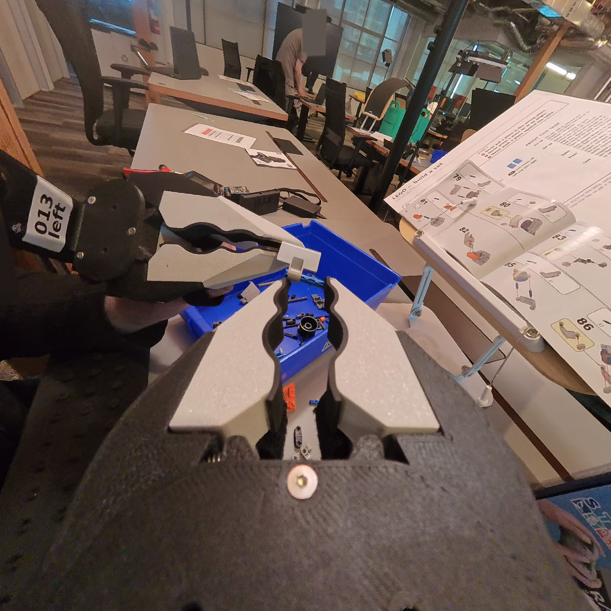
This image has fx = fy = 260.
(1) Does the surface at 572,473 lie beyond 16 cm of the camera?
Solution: Yes.
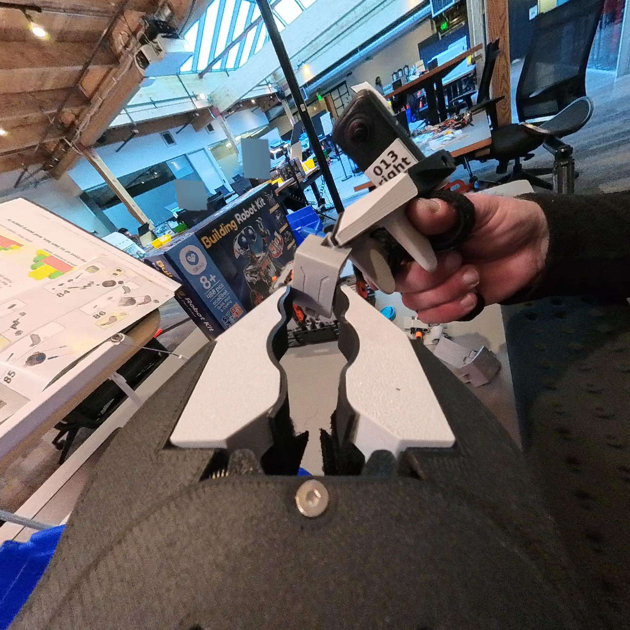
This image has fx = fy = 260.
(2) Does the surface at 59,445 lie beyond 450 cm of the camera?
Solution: No.
